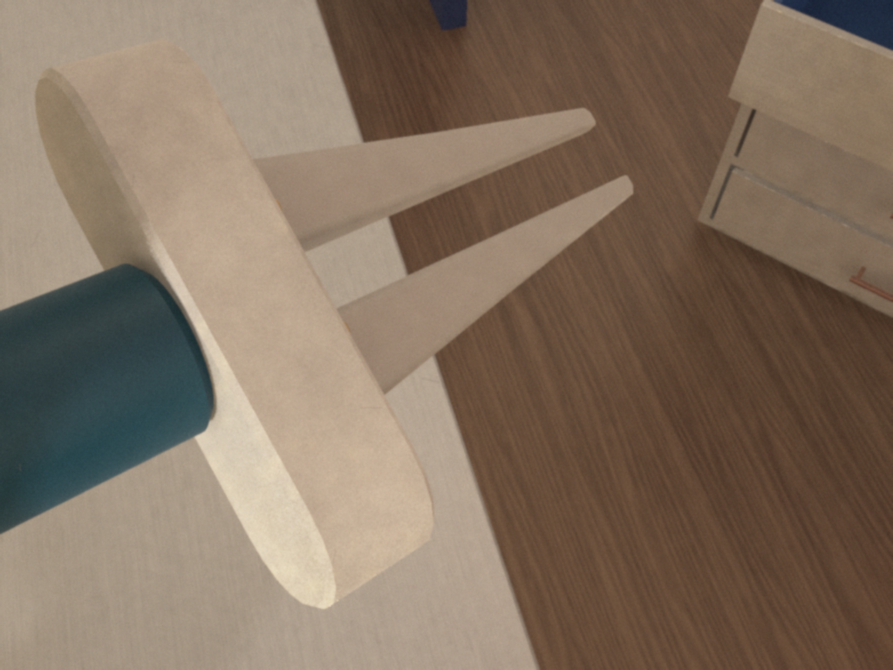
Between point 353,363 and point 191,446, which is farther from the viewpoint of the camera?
point 191,446

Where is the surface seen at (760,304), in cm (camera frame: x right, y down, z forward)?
(52.3, -5.0, 156.4)

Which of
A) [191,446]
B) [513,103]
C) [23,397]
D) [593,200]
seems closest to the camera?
[23,397]

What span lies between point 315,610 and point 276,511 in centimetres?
33.1

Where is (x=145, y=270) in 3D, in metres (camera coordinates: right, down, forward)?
(-0.070, -0.015, 0.218)

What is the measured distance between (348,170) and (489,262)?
0.047 m

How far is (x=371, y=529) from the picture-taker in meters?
0.211

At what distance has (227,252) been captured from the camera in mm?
212

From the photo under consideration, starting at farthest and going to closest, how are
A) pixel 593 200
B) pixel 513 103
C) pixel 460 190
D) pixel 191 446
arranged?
pixel 513 103 → pixel 460 190 → pixel 191 446 → pixel 593 200

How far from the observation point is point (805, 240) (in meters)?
1.528

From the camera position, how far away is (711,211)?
1623 millimetres

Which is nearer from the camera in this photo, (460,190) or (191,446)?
(191,446)

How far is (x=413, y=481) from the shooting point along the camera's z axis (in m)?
0.216

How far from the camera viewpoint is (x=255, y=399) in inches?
8.07

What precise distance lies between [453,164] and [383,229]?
40.1 centimetres

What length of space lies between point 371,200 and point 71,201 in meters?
0.077

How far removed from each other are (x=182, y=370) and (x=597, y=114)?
1.680 m

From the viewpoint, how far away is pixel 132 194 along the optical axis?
0.680ft

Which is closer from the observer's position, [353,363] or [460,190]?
[353,363]

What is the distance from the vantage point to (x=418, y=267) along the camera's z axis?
62.79 inches

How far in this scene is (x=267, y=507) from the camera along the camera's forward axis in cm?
21.9

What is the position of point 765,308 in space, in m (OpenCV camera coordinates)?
(0.529, -0.044, 1.560)

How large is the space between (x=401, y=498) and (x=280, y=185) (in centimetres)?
8.6
